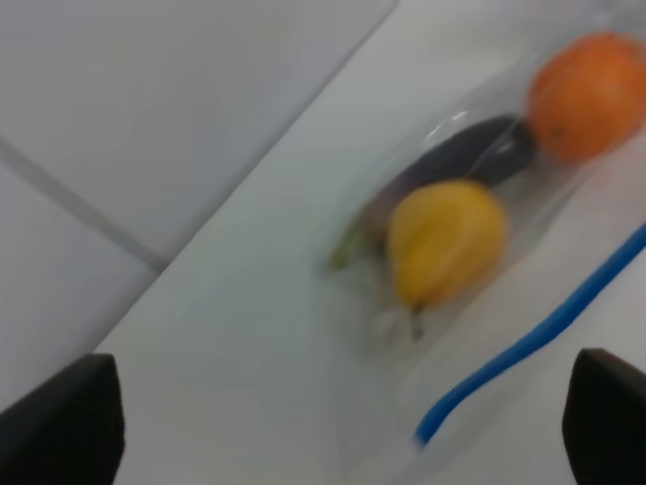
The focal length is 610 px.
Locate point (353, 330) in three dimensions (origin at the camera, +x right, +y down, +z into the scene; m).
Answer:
(0.018, 0.061, 0.440)

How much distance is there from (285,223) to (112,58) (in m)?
0.18

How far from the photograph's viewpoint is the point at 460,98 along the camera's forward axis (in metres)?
0.49

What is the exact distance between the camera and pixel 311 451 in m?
0.41

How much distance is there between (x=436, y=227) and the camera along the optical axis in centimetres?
36.8

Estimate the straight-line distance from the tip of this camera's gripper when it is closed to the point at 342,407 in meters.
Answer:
0.30

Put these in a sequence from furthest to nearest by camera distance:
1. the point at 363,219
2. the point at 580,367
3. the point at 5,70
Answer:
the point at 363,219 > the point at 5,70 > the point at 580,367

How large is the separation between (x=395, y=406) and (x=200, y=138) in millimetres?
266

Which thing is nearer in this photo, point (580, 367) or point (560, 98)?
point (580, 367)

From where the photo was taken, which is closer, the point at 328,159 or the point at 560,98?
the point at 560,98

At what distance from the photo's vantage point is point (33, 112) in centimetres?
40.2

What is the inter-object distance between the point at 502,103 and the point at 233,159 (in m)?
0.23

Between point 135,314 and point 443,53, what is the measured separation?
0.35 m

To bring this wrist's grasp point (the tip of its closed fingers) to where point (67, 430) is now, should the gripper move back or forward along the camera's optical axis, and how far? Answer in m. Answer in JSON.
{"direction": "back", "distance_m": 0.025}

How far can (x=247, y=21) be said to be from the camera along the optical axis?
0.47m

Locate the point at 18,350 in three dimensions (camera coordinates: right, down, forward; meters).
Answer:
(-0.250, 0.084, 0.499)

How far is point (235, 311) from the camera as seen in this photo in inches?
19.33

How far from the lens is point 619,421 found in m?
0.10

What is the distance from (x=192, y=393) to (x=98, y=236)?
0.15 m

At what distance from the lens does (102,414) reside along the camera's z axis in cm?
11.0

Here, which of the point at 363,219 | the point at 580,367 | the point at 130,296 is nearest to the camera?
the point at 580,367

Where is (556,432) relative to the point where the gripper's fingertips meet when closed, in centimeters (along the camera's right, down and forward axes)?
(12.9, 7.8, 23.4)

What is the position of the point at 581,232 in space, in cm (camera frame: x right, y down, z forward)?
(16.6, -0.9, 40.4)

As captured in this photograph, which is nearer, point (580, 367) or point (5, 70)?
point (580, 367)

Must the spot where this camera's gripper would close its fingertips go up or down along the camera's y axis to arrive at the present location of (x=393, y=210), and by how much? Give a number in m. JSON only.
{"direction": "up", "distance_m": 0.055}

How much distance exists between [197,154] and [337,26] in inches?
6.57

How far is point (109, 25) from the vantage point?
40.1cm
